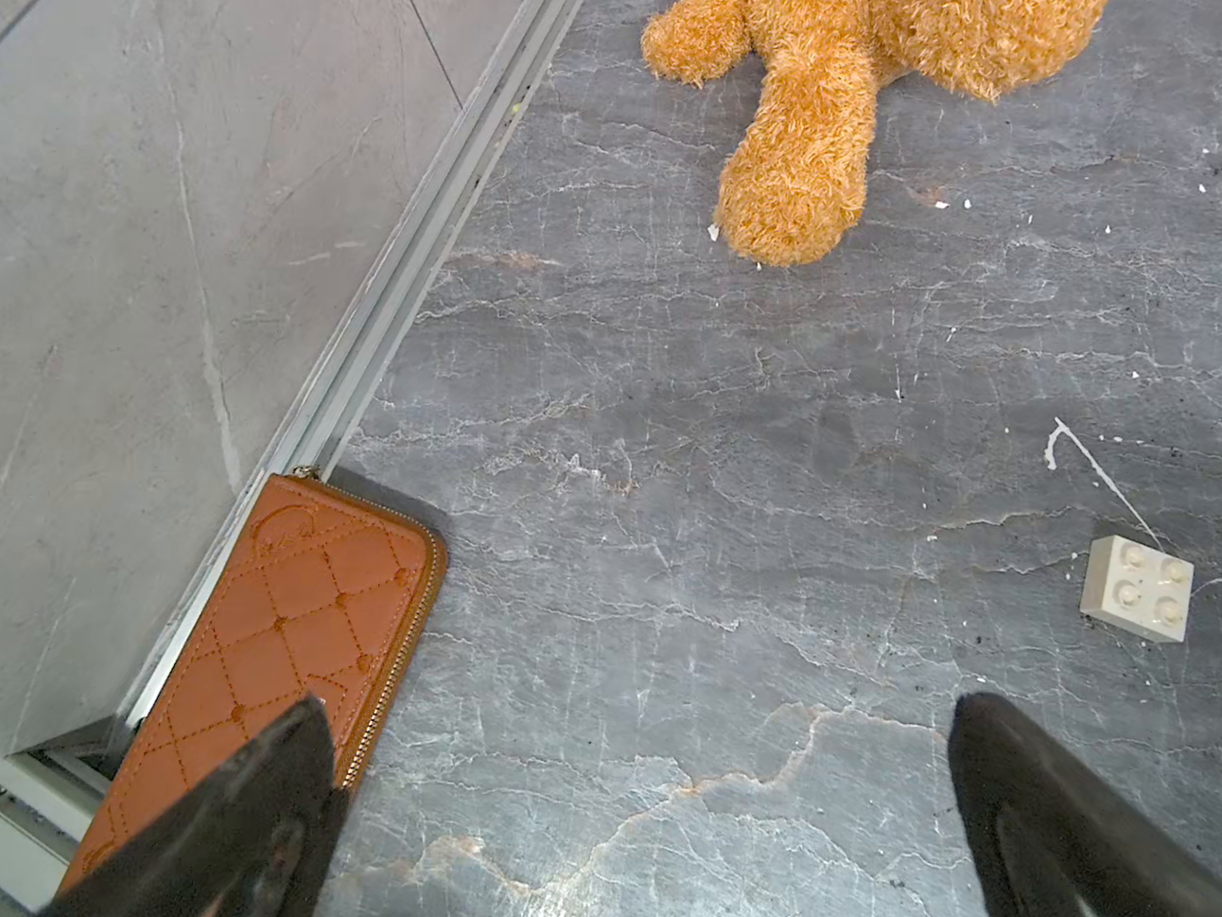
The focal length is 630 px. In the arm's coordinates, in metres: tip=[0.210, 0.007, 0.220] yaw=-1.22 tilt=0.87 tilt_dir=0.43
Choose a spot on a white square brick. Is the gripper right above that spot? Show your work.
White square brick: pixel (1137, 585)
Going straight down, the gripper lands at: (695, 697)
Error right in the picture ≈ 0.188 m
Error up in the picture ≈ 0.041 m
Picture right, in the arm's axes = (cos(yaw), sin(yaw)) = (cos(-1.22), sin(-1.22)) = (0.344, -0.939)
Picture up, in the arm's axes = (-sin(yaw), cos(yaw)) = (0.939, 0.344)
Move = error right · picture right + error up · picture up = 0.188 · (0.344, -0.939) + 0.041 · (0.939, 0.344) = (0.103, -0.162) m
Target = tip + move = (0.210, 0.007) + (0.103, -0.162) = (0.313, -0.155) m
Length of the move = √(0.103² + (-0.162)²) = 0.192 m
Lined up (within 0.02 m)? 0.192 ≥ 0.02, so no
